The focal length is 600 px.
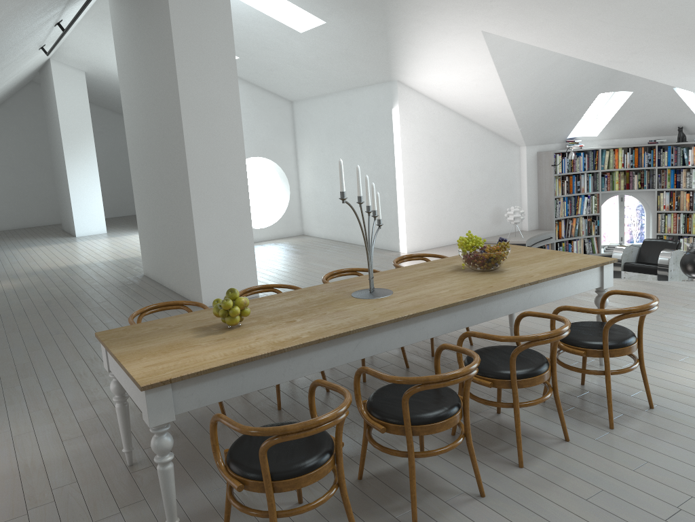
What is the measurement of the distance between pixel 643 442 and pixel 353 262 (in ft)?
19.3

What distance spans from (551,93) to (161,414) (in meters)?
7.81

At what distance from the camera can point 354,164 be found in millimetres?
10194

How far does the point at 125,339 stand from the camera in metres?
3.22

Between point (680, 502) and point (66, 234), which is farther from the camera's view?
point (66, 234)

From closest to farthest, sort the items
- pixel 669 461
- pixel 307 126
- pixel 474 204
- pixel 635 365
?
pixel 669 461
pixel 635 365
pixel 474 204
pixel 307 126

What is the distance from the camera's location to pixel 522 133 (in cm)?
978

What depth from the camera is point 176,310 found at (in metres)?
6.91

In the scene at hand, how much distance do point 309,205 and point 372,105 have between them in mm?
2905

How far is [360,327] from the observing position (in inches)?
123

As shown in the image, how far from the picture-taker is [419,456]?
2766 millimetres

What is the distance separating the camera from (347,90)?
33.0 ft

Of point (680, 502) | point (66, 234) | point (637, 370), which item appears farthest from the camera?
point (66, 234)

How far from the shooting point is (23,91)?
672 inches

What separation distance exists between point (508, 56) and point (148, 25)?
14.2 feet

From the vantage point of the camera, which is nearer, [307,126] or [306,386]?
[306,386]

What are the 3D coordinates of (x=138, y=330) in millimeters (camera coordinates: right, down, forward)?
(-1166, 490, 3362)

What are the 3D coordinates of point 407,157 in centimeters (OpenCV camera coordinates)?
(91, -130, 916)

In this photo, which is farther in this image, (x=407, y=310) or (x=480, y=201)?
(x=480, y=201)

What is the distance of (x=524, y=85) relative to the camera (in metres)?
8.27

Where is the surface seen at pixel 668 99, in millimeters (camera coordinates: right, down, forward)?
(5105, -2274, 9556)

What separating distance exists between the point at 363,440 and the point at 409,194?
254 inches

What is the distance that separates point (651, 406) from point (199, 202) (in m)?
4.92
